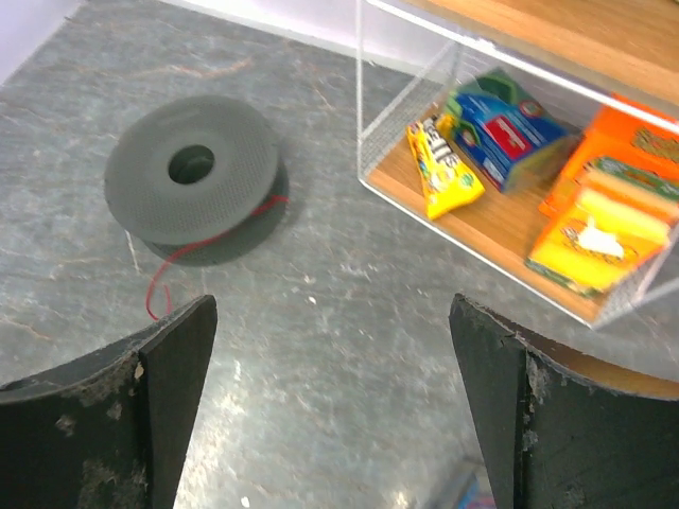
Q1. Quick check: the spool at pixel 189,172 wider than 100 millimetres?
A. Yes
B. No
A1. A

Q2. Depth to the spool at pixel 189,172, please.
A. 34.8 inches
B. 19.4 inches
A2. B

